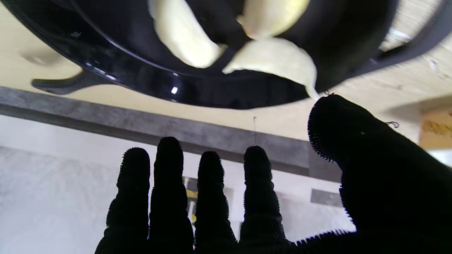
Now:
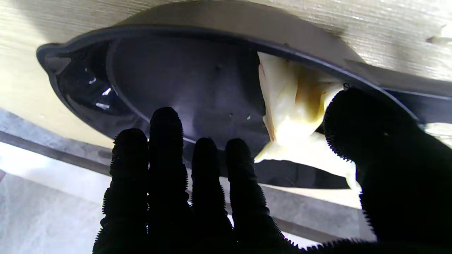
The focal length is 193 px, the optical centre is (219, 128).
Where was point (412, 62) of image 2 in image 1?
out of view
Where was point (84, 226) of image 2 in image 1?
[43, 180]
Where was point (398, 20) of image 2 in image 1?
out of view
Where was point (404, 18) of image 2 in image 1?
out of view
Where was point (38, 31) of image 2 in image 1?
out of view
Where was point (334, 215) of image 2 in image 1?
[289, 147]
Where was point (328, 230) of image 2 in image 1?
[284, 159]
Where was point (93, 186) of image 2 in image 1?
[44, 138]
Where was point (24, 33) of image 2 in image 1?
out of view
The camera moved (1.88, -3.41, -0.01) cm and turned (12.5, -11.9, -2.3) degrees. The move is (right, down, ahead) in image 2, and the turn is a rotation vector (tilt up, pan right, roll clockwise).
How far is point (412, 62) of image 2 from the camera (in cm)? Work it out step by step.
Same point in image 1: out of view, so can't triangulate
Estimated depth ≈ 8.0 cm
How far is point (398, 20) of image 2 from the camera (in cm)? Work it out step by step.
Same point in image 1: out of view, so can't triangulate
Estimated depth ≈ 6.7 cm
